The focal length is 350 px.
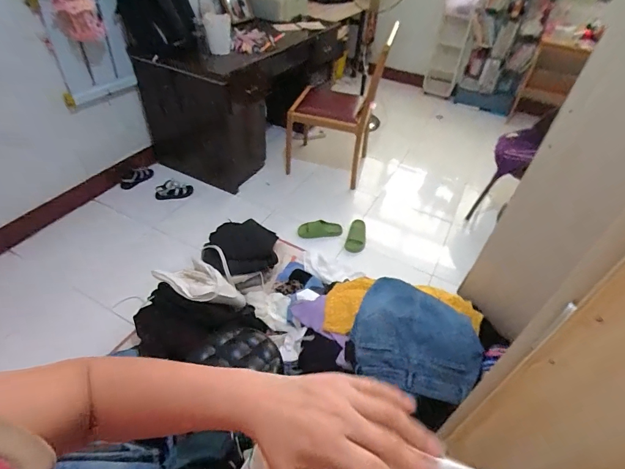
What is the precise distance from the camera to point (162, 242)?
1.91 meters

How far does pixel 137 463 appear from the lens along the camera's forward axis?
1.00m

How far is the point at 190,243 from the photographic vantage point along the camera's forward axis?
6.230ft

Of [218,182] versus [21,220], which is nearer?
[21,220]

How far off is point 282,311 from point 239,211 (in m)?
0.74

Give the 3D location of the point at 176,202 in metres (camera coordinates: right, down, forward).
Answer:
(-0.787, -0.186, 2.044)

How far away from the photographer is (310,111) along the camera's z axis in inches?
85.50

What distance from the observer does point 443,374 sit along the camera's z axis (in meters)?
1.10

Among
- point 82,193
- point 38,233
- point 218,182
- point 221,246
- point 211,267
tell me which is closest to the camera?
point 211,267

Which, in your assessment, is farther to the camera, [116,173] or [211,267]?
[116,173]

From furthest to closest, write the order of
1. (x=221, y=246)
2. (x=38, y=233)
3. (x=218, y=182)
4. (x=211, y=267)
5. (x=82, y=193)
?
(x=218, y=182) > (x=82, y=193) > (x=38, y=233) > (x=221, y=246) > (x=211, y=267)

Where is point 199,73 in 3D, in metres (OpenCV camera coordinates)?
(-0.596, -0.851, 1.866)

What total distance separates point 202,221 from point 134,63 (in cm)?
88.0

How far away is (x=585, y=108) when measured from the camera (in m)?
0.83

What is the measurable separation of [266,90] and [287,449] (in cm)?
221.4

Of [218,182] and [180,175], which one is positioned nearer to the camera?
[180,175]

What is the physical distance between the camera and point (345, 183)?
2273 millimetres

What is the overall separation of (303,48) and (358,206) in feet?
3.60

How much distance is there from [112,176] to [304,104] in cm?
126.7

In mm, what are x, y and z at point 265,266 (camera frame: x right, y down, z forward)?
(-217, 144, 1616)

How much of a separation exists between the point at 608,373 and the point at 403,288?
824 mm

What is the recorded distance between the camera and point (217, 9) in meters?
1.85

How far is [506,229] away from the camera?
3.614ft
